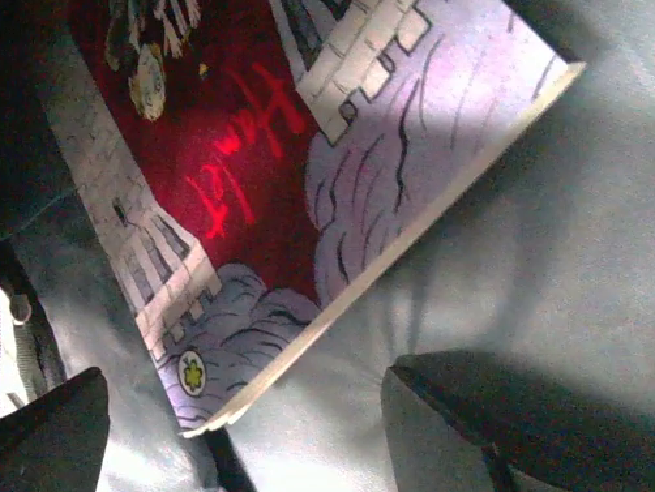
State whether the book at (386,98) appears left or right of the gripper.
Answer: Right.
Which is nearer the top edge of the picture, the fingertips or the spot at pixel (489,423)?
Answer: The fingertips.
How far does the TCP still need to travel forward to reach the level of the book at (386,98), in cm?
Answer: 2.1 cm.
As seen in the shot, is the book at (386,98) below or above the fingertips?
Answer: Above.
